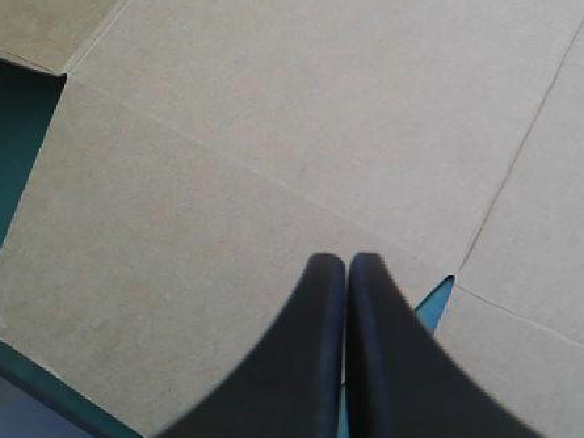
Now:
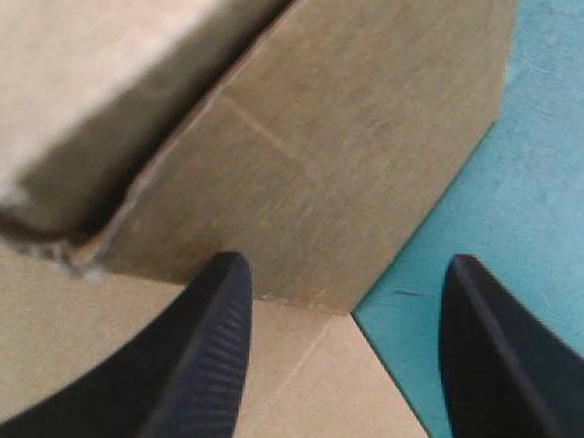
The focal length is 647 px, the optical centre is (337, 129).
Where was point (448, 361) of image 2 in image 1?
on the gripper
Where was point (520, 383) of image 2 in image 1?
on the gripper
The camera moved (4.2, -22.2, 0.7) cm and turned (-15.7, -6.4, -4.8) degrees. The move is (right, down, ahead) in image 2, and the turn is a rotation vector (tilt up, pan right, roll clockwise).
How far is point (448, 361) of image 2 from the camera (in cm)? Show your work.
Same point in image 1: it moves with the camera, so can't triangulate
Depth ≈ 11.2 cm
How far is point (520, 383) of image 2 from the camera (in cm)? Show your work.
Same point in image 1: it moves with the camera, so can't triangulate
Depth ≈ 7.8 cm
